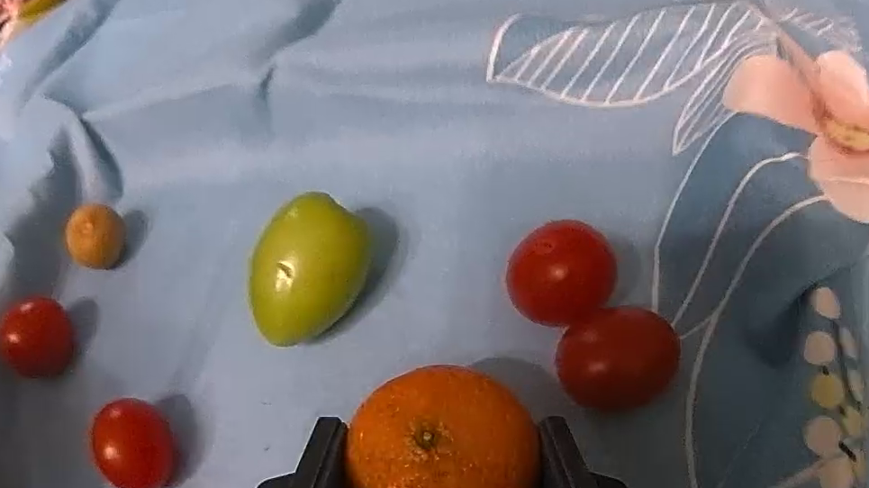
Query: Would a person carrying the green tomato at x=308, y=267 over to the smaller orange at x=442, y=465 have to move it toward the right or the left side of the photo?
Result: Right
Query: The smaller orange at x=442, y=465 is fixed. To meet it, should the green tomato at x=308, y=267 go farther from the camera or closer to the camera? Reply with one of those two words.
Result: Closer
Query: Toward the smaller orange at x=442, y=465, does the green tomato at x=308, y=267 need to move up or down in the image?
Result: Down
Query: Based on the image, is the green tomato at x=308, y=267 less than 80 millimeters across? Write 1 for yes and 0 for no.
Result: 1
